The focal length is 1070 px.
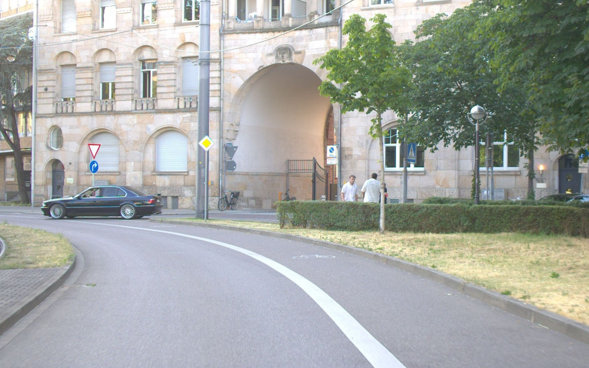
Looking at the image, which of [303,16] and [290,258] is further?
[303,16]

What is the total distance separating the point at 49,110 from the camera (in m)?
64.4

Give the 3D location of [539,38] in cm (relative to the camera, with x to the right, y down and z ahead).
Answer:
(544, -321, 2375)

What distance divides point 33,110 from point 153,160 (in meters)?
10.6

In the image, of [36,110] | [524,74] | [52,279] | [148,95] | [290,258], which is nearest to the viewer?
[52,279]

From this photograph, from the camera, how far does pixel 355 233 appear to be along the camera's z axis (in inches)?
1152

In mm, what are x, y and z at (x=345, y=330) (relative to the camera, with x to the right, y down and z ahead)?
(613, 1741, 12782)

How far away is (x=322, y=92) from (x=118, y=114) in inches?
472

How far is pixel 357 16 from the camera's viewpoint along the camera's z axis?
5419cm

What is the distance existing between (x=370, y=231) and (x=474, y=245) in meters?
3.34

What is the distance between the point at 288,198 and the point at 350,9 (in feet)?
42.5

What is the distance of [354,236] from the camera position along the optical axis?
96.0ft

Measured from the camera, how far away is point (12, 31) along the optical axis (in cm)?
7571

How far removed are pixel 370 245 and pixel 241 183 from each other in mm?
30450

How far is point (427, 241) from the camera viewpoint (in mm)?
27496

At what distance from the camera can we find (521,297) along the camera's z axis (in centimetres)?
1484

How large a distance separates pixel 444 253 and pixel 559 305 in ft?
32.8

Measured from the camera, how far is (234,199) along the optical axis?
2281 inches

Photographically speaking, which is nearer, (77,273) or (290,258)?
(77,273)

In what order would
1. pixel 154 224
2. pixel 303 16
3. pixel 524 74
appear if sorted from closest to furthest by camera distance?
pixel 524 74 → pixel 154 224 → pixel 303 16

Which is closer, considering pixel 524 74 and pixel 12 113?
pixel 524 74

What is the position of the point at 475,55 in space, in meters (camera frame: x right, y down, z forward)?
(4.77, -3.37, 28.19)

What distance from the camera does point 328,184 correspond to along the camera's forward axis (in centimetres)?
6313
